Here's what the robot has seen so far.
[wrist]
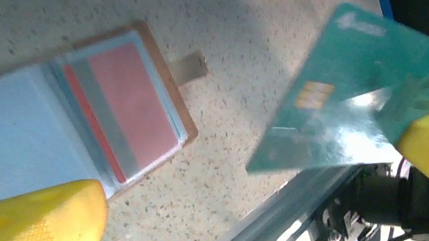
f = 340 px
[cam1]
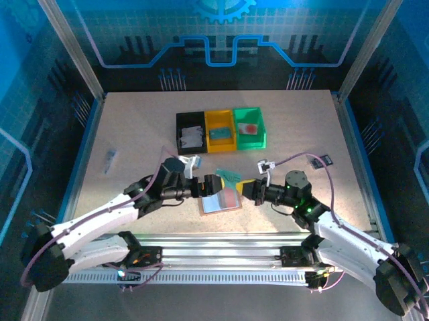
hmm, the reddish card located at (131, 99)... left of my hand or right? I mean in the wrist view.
Left
